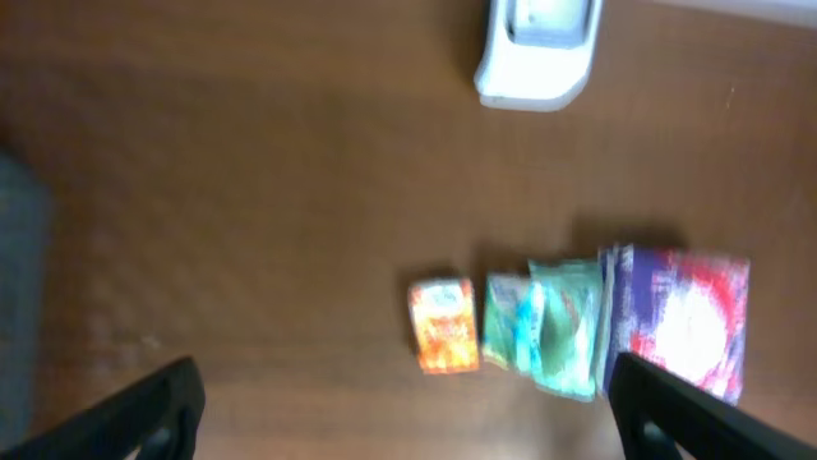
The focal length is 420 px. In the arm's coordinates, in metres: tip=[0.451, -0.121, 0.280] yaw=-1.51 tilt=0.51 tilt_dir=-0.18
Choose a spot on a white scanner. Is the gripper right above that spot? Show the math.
White scanner: at (543, 31)
Spot straight below the gripper: (368, 278)
Gap right in the picture ≈ 0.139 m
Gap up in the picture ≈ 0.210 m
Picture right, in the arm's axes = (cos(yaw), sin(yaw)) = (cos(-1.51), sin(-1.51)) = (0.061, -0.998)
Picture up, in the arm's axes = (-sin(yaw), cos(yaw)) = (0.998, 0.061)
Move = gap right * picture right + gap up * picture up = 0.139 * (0.061, -0.998) + 0.210 * (0.998, 0.061) = (0.218, -0.126) m
New position = tip + move = (0.451, -0.121) + (0.218, -0.126) = (0.669, -0.247) m
Distance to move = sqrt(0.218^2 + (-0.126)^2) = 0.252 m
Lined up (within 0.02 m)? 0.252 >= 0.02, so no
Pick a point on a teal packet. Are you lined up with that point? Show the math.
Teal packet: at (563, 372)
Spot straight below the gripper: (368, 278)
Gap right in the picture ≈ 0.170 m
Gap up in the picture ≈ -0.078 m
Picture right, in the arm's axes = (cos(yaw), sin(yaw)) = (cos(-1.51), sin(-1.51)) = (0.061, -0.998)
Picture up, in the arm's axes = (-sin(yaw), cos(yaw)) = (0.998, 0.061)
Move = gap right * picture right + gap up * picture up = 0.170 * (0.061, -0.998) + (-0.078) * (0.998, 0.061) = (-0.067, -0.174) m
New position = tip + move = (0.451, -0.121) + (-0.067, -0.174) = (0.384, -0.295) m
Distance to move = sqrt((-0.067)^2 + (-0.174)^2) = 0.186 m
Lined up (within 0.02 m)? 0.186 >= 0.02, so no
